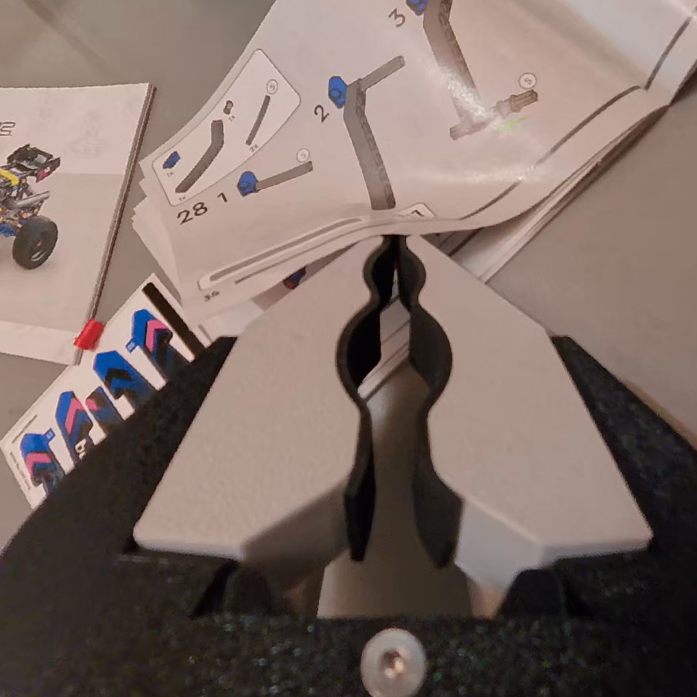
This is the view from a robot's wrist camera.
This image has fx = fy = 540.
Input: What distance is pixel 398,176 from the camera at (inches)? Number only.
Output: 5.8
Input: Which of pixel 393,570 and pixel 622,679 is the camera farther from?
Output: pixel 393,570
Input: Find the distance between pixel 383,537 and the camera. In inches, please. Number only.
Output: 5.6
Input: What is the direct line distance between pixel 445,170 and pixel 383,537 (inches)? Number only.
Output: 3.9
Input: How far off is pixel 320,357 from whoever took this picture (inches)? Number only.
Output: 3.7
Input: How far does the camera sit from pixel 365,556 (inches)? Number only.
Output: 5.6
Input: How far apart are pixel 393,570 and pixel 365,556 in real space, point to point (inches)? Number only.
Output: 0.3
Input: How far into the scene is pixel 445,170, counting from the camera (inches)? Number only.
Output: 5.6
